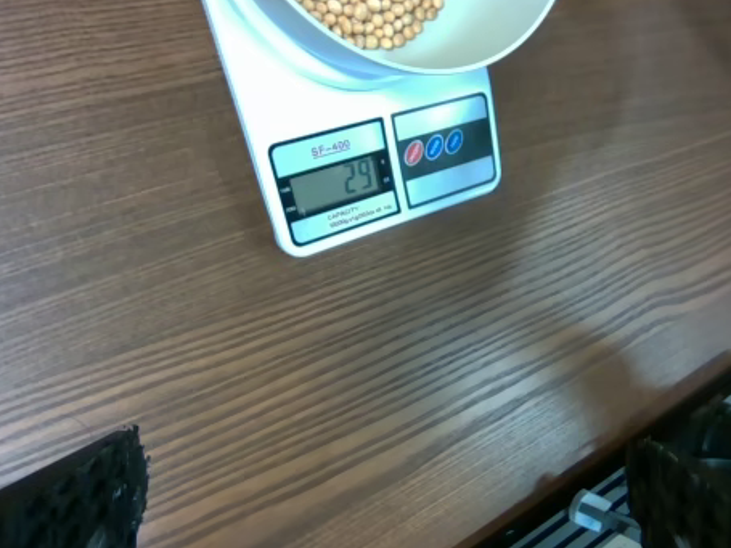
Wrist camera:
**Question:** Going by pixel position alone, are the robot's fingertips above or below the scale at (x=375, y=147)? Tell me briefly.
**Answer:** In the image, the robot's fingertips are below the scale at (x=375, y=147).

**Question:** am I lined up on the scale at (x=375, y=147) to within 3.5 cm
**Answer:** yes

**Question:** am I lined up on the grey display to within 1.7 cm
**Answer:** no

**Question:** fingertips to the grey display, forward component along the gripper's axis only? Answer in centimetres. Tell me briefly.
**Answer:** 20.4 cm from the fingertips.

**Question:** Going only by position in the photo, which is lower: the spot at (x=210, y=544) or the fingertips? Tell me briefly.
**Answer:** The spot at (x=210, y=544) is lower in the photo.

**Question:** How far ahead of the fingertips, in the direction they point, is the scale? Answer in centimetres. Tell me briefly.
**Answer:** Something like 22.2 cm.

